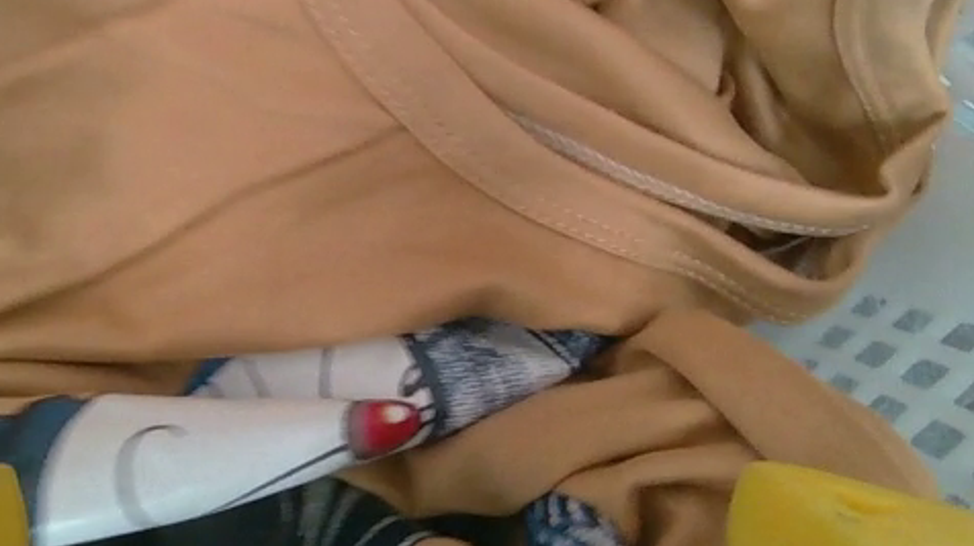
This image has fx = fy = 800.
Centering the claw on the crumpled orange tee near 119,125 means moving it 4.6 centimetres to the left and 2.2 centimetres up.
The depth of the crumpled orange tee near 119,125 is 14.3 centimetres.
